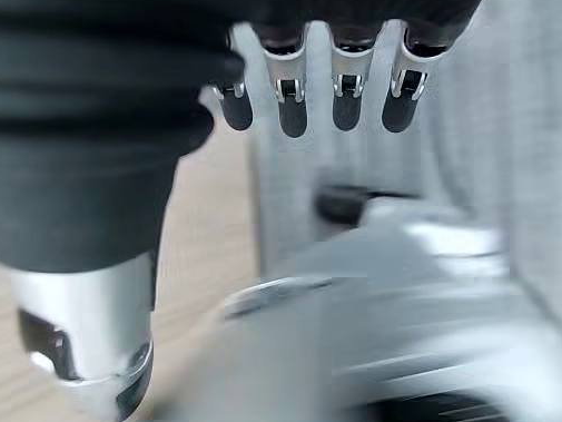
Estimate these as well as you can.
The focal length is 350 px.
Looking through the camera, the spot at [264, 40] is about 12.8 cm away.
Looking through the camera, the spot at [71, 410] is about 29.6 cm away.
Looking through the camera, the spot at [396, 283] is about 22.5 cm away.
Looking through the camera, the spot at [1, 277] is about 25.8 cm away.
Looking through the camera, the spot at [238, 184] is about 61.5 cm away.
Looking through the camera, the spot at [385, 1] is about 7.8 cm away.
